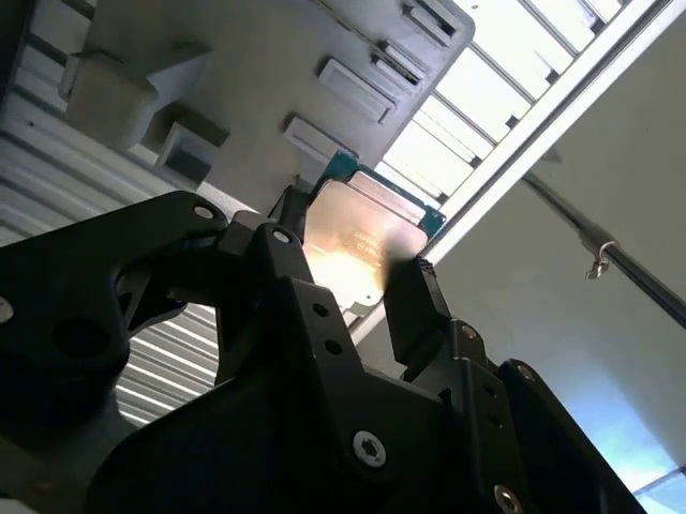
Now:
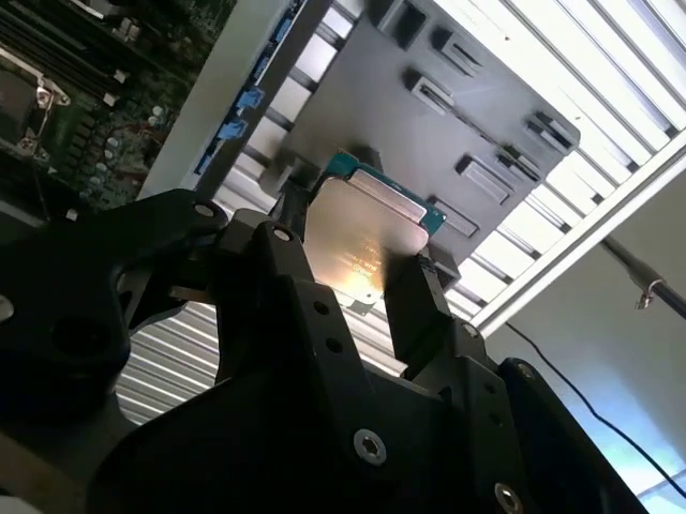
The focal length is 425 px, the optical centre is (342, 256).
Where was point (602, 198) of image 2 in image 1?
[517, 120]
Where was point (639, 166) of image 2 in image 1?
[559, 75]
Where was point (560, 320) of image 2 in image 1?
[541, 312]
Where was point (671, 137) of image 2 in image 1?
[597, 33]
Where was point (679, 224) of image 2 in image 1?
[665, 208]
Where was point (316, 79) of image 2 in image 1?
out of view
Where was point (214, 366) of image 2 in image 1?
hidden
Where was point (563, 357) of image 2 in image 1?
[545, 351]
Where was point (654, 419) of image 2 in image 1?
[644, 418]
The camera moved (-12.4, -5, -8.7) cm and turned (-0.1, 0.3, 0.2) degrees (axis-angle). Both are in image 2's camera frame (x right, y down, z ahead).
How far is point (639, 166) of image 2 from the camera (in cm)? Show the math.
In image 1: (559, 75)
Lens distortion: small
Corrected for the turn = (559, 75) rotated by (0.1, -0.3, -0.2) degrees = (556, 74)
Disparity in y = 74 - 166 = -92 px
Pixels from centre = 74 - 256 = -182 px
Depth = (focal length * move down - pixels from centre * move ahead) / disparity = (425 * (-5) - (-182) * (-8.7)) / (-92) = (-2125 - 1583.4) / (-92) = -3708.4 / (-92) = 40.3 cm
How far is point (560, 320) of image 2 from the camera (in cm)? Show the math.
In image 1: (541, 312)
Lens distortion: small
Corrected for the turn = (541, 312) rotated by (0.1, -0.3, -0.2) degrees = (538, 310)
Disparity in x = 538 - 560 = -22 px
Pixels from centre = 538 - 342 = 196 px
Depth = (focal length * move right - pixels from centre * move ahead) / disparity = (425 * (-12.4) - 196 * (-8.7)) / (-22) = (-5270 - (-1705.2)) / (-22) = -3564.8 / (-22) = 162.0 cm
